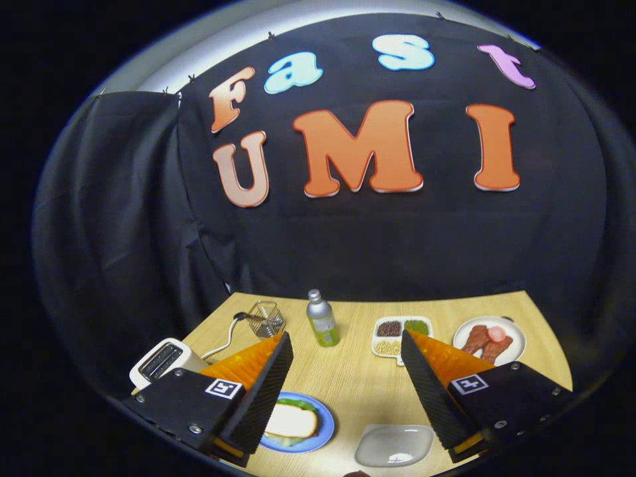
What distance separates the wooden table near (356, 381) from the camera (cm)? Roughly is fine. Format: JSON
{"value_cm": 38}
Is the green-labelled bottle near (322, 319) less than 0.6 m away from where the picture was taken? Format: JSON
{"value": true}
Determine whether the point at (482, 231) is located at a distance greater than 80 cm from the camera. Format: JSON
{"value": false}
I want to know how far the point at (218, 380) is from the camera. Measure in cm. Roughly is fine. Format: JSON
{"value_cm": 7}
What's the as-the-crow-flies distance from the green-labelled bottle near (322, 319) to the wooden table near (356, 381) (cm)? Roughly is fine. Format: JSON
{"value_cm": 19}
